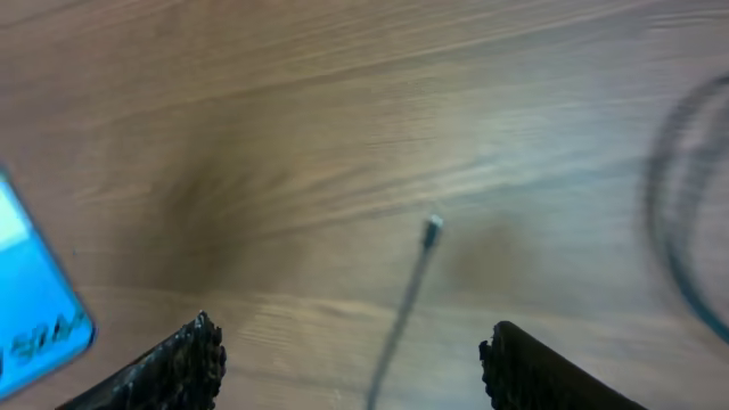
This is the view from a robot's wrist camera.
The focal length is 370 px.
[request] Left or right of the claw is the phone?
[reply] left
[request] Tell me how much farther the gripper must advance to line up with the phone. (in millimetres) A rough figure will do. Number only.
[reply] 37
